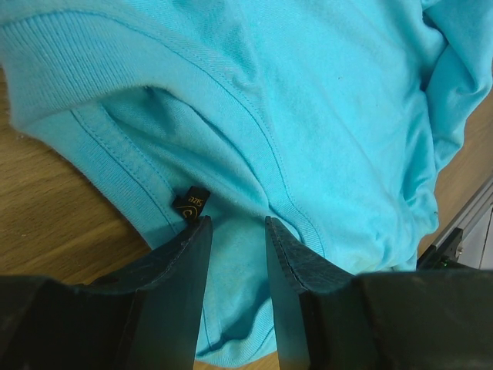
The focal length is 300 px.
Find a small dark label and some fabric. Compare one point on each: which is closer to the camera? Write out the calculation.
Small dark label: at (189, 206), depth ~ 13.2 cm
Fabric: at (317, 115), depth ~ 17.7 cm
Comparison: 13.2 < 17.7
Closer: small dark label
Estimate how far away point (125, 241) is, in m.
0.127
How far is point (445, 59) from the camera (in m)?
0.254
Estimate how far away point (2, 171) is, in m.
0.094
